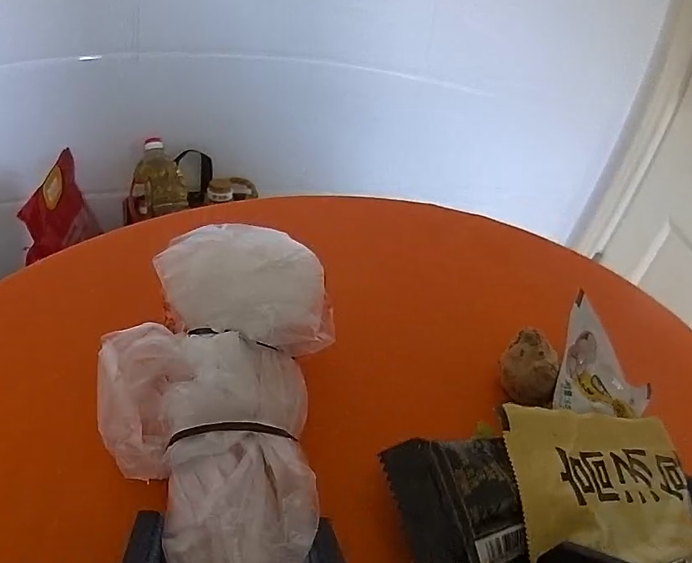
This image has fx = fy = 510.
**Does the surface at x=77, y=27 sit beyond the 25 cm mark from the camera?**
yes

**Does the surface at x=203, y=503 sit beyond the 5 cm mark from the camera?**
yes

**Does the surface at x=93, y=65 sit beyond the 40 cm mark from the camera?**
yes

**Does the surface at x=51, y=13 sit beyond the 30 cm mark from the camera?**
yes

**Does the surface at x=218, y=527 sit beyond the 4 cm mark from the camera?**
yes

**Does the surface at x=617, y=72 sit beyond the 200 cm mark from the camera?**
no

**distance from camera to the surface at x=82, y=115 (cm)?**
64.2

